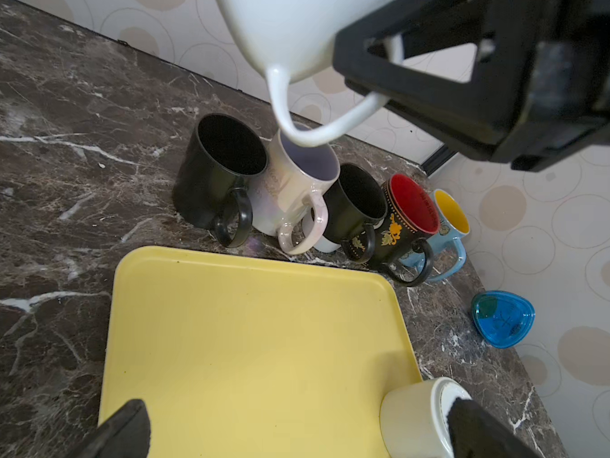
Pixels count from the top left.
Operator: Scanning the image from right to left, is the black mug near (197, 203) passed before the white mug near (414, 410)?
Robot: no
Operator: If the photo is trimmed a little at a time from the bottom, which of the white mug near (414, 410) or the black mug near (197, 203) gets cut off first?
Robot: the white mug
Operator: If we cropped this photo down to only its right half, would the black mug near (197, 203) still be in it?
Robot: no
